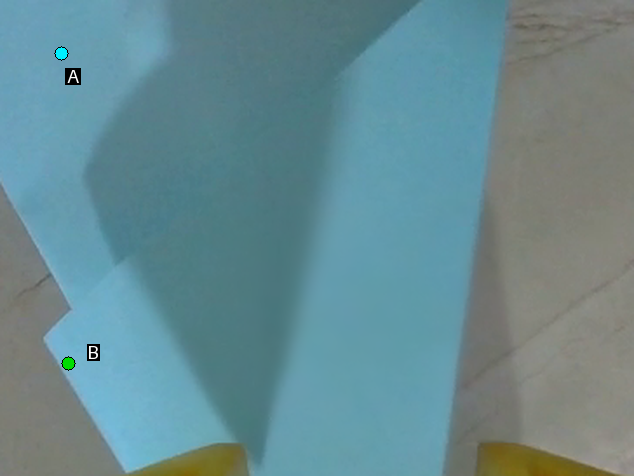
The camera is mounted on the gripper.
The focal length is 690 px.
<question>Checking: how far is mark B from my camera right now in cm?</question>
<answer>Somewhere near 12.9 cm.</answer>
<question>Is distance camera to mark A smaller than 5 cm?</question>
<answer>no</answer>
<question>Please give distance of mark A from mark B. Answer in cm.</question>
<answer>Around 5.6 cm, point to point.</answer>
